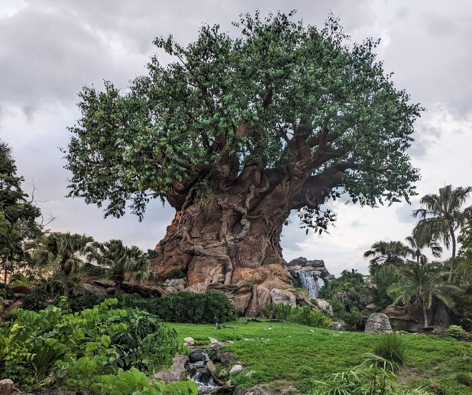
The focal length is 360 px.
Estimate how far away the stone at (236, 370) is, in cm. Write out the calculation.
Opposite edges: (229, 374), (242, 366)
Physical span: about 33.7 cm
Span in the image = sqrt((242 - 229)^2 + (374 - 366)^2) = 15 px
Depth = focal length * physical span / span in the image = 360 * 33.7 / 15 = 808.8 cm
